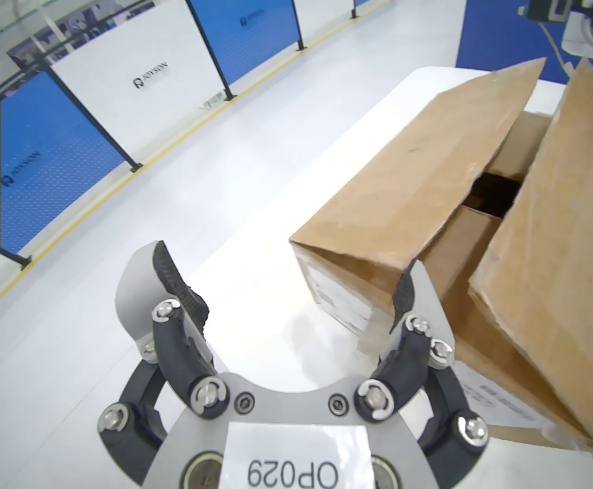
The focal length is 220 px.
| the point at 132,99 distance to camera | 2.0 m |
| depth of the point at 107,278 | 1.5 m |
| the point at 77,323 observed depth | 1.3 m |
